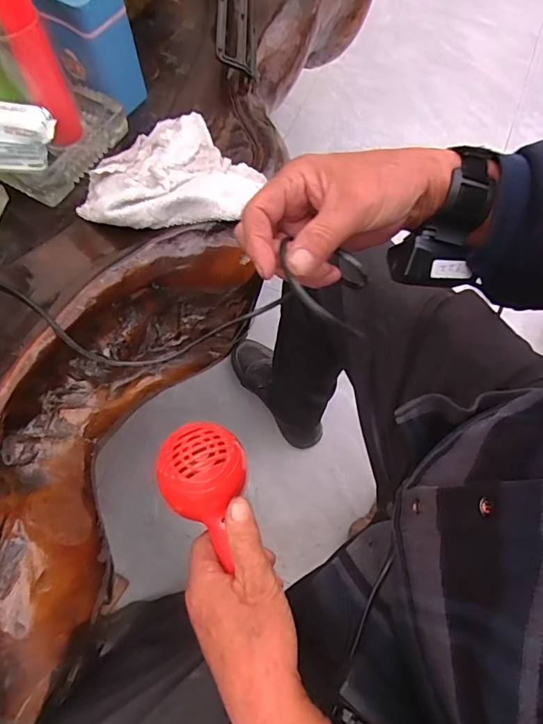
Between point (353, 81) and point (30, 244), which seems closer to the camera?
point (30, 244)

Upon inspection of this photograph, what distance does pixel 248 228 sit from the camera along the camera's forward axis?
298mm

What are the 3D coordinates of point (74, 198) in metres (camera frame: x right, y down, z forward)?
(-0.223, -0.184, 0.515)

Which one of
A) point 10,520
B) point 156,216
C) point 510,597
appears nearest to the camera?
point 510,597

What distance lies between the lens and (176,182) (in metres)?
0.483

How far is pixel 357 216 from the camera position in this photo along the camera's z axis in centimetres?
29.4

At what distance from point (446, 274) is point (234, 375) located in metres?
0.704

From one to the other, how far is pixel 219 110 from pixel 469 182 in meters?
0.365

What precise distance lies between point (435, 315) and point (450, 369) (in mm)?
65

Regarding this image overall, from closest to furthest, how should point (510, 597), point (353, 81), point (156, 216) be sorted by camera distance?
point (510, 597), point (156, 216), point (353, 81)

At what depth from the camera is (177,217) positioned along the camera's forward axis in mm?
469

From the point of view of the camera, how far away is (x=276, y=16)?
0.648 metres

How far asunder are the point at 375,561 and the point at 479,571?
182 mm

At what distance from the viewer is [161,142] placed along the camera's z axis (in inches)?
20.25

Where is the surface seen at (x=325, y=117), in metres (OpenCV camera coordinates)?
(0.154, -0.695, 1.298)

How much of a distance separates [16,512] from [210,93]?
1.711 ft

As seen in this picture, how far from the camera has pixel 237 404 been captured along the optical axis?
3.318 ft

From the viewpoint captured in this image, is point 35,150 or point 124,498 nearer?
point 35,150

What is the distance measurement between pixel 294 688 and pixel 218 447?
0.160 meters

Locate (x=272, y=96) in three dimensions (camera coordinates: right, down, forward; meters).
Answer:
(0.001, -0.358, 0.614)

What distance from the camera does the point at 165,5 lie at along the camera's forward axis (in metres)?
0.656

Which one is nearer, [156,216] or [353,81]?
[156,216]

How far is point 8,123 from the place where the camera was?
45.0 centimetres
